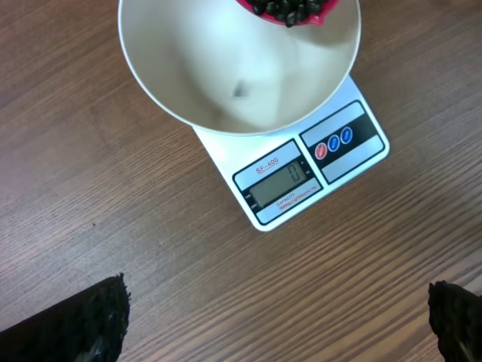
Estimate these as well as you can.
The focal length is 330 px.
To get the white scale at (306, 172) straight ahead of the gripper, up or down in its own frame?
Down
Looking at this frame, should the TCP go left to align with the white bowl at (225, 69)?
Yes
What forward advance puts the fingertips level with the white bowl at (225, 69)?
Around 23.9 centimetres
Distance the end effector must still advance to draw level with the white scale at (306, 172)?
Around 20.8 centimetres
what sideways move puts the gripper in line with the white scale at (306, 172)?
Right by 1.9 centimetres
